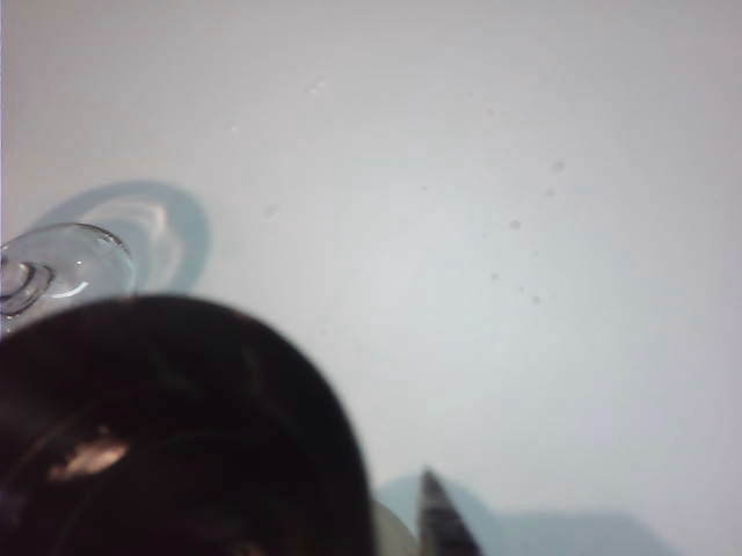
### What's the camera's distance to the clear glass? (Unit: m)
0.191

